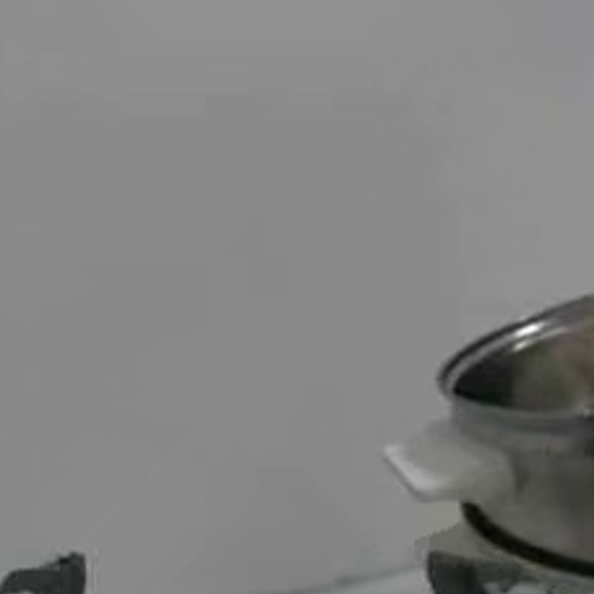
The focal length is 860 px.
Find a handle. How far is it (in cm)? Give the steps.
Position in the image: (452, 470)
Edge pixels: (410, 488), (489, 449)
Span in the image = √((489 − 410)² + (488 − 449)²) = 88 px
Real span ≈ 4.1 cm
Distance = focal length × real span ÷ span in the image = 860 × 4.1 ÷ 88 = 40.1 cm
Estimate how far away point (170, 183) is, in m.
0.683
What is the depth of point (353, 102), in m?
0.687
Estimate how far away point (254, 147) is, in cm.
68.5
